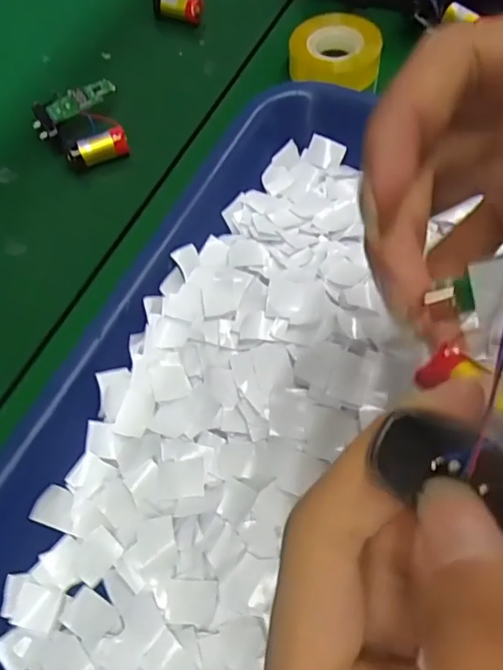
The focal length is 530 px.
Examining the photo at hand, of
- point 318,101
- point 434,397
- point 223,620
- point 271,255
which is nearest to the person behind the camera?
point 434,397

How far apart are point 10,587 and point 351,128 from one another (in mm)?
272

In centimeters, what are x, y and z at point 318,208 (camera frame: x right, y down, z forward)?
(3.5, -6.7, 27.6)

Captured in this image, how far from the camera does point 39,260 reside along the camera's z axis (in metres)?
0.297

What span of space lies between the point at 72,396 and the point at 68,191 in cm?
15.0

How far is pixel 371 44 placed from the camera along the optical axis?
33.4 centimetres

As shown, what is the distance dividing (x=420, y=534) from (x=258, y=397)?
12.7 cm

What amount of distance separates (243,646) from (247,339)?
116 mm

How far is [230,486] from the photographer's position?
214mm

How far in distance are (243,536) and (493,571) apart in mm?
136

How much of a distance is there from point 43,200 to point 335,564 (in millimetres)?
278

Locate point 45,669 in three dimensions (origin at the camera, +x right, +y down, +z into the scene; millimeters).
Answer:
(-76, 124, 195)

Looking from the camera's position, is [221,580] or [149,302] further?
[149,302]

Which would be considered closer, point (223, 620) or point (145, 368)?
point (223, 620)

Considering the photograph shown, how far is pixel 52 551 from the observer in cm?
21.3

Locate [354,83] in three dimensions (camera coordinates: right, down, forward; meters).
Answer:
(0.065, -0.157, 0.330)

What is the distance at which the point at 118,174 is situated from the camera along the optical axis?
12.82 inches

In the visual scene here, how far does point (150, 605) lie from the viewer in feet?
0.660

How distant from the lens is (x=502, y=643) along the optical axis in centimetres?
7.2

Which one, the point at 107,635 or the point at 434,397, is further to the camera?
the point at 107,635

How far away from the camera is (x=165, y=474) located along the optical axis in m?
0.220

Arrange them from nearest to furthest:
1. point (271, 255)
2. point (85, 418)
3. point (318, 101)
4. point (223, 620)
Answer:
1. point (223, 620)
2. point (85, 418)
3. point (271, 255)
4. point (318, 101)

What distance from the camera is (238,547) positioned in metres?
0.204
